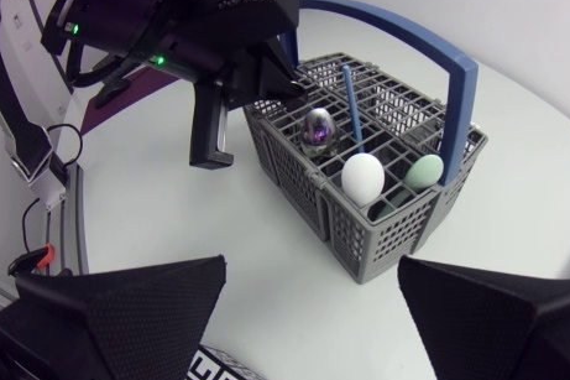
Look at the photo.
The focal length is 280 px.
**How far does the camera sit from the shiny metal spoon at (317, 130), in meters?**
0.196 m

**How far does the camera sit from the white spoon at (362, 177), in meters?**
0.169 m

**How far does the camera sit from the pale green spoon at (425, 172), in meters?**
0.170 m

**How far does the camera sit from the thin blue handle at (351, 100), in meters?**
0.185 m

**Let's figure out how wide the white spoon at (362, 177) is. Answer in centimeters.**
3.1 cm

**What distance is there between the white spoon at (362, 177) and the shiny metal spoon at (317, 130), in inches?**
2.1 in

